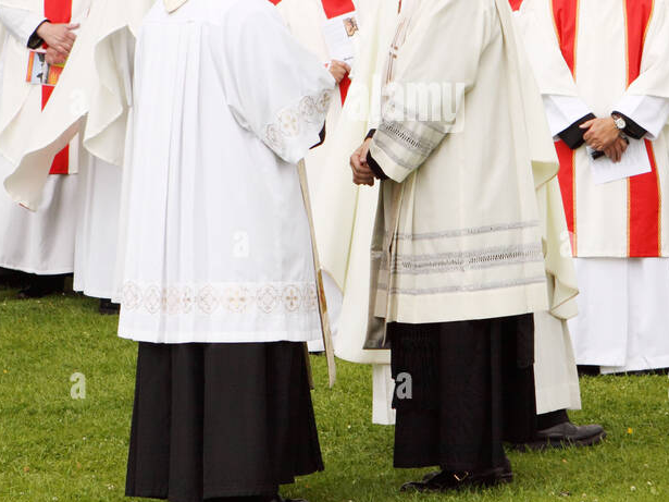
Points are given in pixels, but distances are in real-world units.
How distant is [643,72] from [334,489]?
2.91 m

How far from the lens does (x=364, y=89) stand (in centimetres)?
652

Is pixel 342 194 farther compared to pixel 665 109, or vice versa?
pixel 665 109

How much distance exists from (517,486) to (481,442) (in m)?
0.28

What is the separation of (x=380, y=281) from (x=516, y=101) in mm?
722

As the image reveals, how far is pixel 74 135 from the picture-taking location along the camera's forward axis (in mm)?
10495

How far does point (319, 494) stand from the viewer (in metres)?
6.24

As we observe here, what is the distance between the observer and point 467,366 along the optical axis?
5.98 meters

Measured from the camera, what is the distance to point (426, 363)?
19.9 ft

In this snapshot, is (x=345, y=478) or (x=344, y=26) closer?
(x=345, y=478)

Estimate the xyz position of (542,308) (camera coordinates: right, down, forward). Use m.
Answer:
(0.65, 0.18, 5.97)

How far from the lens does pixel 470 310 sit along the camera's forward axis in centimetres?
589

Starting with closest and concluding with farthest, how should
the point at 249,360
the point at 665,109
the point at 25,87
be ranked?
the point at 249,360
the point at 665,109
the point at 25,87

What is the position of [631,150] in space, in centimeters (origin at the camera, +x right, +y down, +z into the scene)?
(133, -45, 850)

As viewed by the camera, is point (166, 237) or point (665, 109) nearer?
point (166, 237)

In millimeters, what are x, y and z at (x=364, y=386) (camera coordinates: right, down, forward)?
(132, 582, 8260)

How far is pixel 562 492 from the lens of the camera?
6.13 metres

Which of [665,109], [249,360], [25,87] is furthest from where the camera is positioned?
[25,87]

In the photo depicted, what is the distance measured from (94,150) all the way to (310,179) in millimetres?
1157

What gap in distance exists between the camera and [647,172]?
334 inches

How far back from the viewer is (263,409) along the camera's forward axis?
18.7ft

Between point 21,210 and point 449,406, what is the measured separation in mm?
5568

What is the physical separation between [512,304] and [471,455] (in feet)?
1.64
